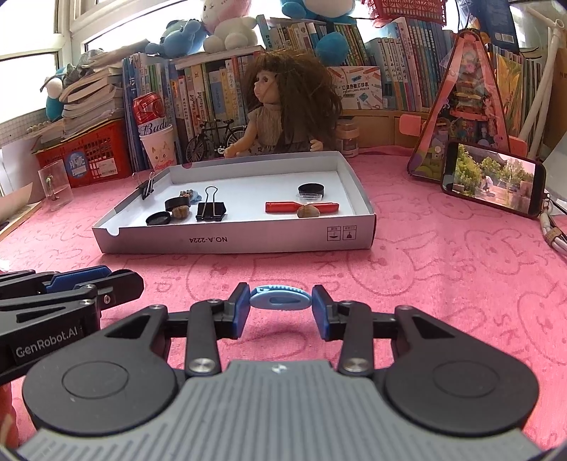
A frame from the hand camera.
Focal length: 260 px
which is deeper the light blue oval clip near x=281, y=300 or pixel x=402, y=276
Answer:
Pixel x=402, y=276.
Tell me the distance from the camera to pixel x=456, y=227. In mm, please. Roughly is fine. Say it as you would aloud.
Answer:
Two hundred fifty-one millimetres.
Am I right that pixel x=336, y=140 is closer to the camera than pixel x=251, y=281, or not?
Answer:
No.
In this picture, how far from the camera is pixel x=71, y=266? In mm, please. Roughly is fine. Say it as you would aloud.
Answer:
Two hundred forty-five millimetres.
